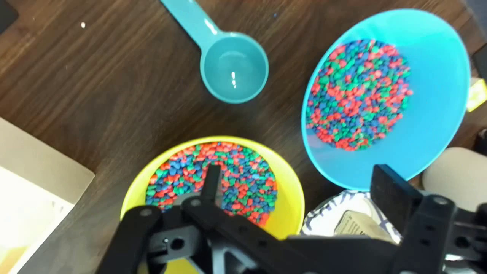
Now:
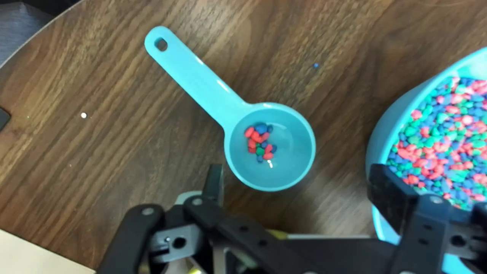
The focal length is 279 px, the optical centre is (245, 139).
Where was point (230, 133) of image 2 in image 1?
[204, 54]
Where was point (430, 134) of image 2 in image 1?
[352, 81]
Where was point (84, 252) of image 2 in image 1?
[70, 145]
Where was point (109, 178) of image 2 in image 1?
[98, 83]
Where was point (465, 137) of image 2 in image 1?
[376, 88]
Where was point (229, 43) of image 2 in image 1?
out of view
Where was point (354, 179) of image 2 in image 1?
[295, 112]
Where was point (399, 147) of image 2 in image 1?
[329, 87]
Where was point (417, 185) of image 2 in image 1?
[339, 121]
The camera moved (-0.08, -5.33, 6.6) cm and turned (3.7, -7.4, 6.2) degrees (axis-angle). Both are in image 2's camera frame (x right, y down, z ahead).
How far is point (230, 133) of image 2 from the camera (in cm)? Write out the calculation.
Same point in image 1: (204, 54)
Lens distortion: small
Corrected for the turn = (204, 54) rotated by (-3.7, 7.4, -6.2) degrees = (233, 77)
Parallax in y = 77 - 133 = -56 px
Pixels from centre = 77 - 139 = -62 px
Depth = (focal length · move down - pixels from centre · move ahead) / parallax = (279 · (-5.33) - (-62) · 6.6) / (-56) = (-1487.07 - (-409.2)) / (-56) = -1077.87 / (-56) = 19.2 cm
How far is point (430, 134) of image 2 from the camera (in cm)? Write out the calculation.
Same point in image 1: (352, 81)
Lens distortion: small
Corrected for the turn = (352, 81) rotated by (-3.7, 7.4, -6.2) degrees = (387, 83)
Parallax in y = 83 - 134 = -51 px
Pixels from centre = 83 - 139 = -56 px
Depth = (focal length · move down - pixels from centre · move ahead) / parallax = (279 · (-5.33) - (-56) · 6.6) / (-51) = (-1487.07 - (-369.6)) / (-51) = -1117.47 / (-51) = 21.9 cm
